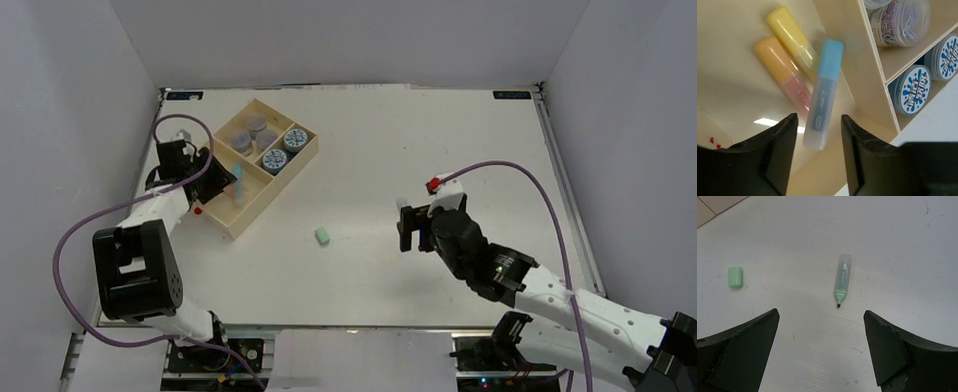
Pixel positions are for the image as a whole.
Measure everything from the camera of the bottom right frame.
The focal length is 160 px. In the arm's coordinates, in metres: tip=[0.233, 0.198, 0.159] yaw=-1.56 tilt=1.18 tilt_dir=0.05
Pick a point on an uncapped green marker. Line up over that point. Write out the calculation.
Uncapped green marker: at (842, 277)
Where the gripper would land: (831, 328)
Error right in the image: about 0.022 m
Error up in the image: about 0.089 m
Image right, in the arm's axes = (cos(yaw), sin(yaw)) = (cos(-1.56), sin(-1.56)) = (0.011, -1.000)
Image up, in the arm's axes = (-sin(yaw), cos(yaw)) = (1.000, 0.011)
Move = error right * image right + error up * image up = 0.022 * (0.011, -1.000) + 0.089 * (1.000, 0.011) = (0.089, -0.021) m
New position = tip + move = (0.233, 0.198) + (0.089, -0.021) = (0.322, 0.177) m
Distance to move = sqrt(0.089^2 + (-0.021)^2) = 0.091 m
Lined up before the move (within 0.02 m)? 0.091 >= 0.02, so no
